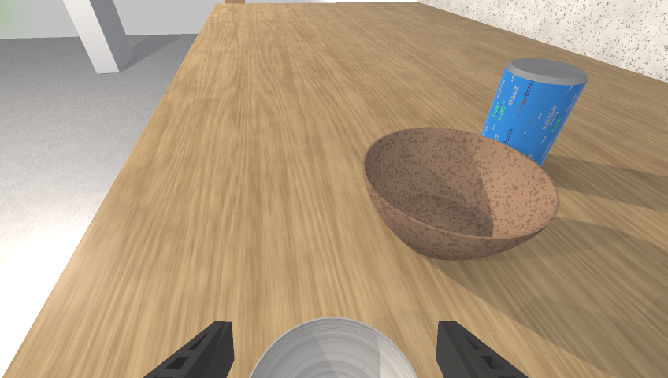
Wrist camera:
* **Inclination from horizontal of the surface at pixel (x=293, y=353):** 53°
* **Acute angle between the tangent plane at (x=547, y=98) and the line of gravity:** 0°
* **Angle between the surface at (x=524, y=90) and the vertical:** 0°
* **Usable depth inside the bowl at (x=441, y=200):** 0.059 m
